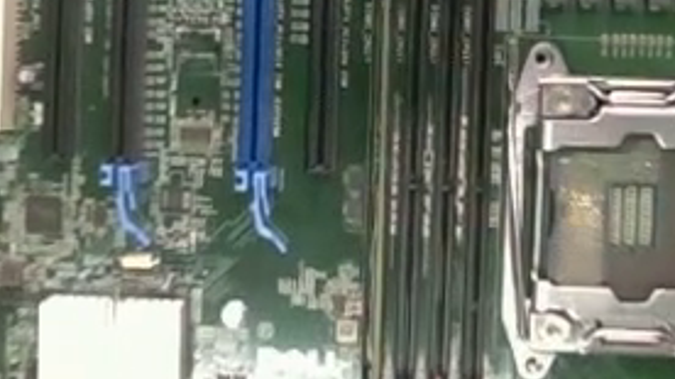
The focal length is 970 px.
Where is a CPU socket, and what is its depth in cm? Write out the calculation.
Pixel: (637, 255)
Edge pixels: (634, 353), (642, 82)
Size in the image = sqrt((642 - 634)**2 + (353 - 82)**2) = 271 px
Real size ~ 8.2 cm
Depth = focal length * real size / size in the image = 970 * 8.2 / 271 = 29.4 cm
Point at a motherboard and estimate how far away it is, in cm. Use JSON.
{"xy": [485, 94], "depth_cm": 29.5}
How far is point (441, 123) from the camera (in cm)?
29.6
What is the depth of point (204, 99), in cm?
30.2
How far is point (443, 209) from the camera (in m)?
0.29
